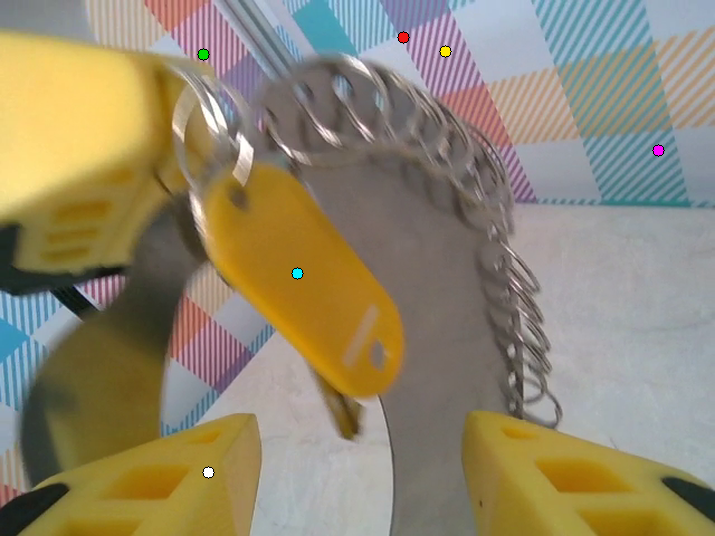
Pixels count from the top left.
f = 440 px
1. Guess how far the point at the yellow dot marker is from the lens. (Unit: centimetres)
51 centimeters
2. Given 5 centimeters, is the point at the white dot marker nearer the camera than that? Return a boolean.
false
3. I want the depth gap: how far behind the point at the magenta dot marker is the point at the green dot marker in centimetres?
23 centimeters
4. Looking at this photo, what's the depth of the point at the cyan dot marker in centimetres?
8 centimeters
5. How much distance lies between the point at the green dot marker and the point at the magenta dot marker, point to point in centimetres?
61 centimeters
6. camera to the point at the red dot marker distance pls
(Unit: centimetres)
53 centimeters
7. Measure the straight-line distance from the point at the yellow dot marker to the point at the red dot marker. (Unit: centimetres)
6 centimeters
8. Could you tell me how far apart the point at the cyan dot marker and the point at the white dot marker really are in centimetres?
3 centimeters
